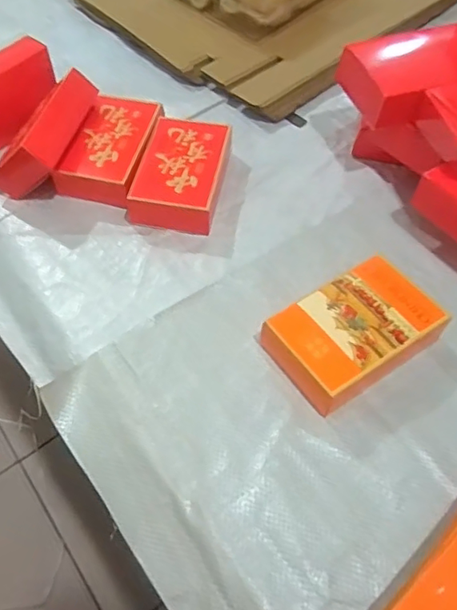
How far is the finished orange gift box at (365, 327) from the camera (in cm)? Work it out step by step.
Edges: (286, 376), (417, 287)
True size ≈ 15.8 cm
Size in pixels = √((417 - 286)² + (376 - 287)²) = 158 px
Focal length ≈ 540 px
Depth = focal length × true size / size in pixels = 540 × 15.8 / 158 = 54.0 cm
